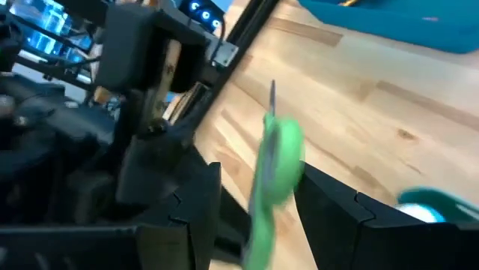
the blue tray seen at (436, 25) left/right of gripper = right
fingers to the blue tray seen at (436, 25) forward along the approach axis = 17cm
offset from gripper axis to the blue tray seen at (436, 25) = 19cm right, 7cm up
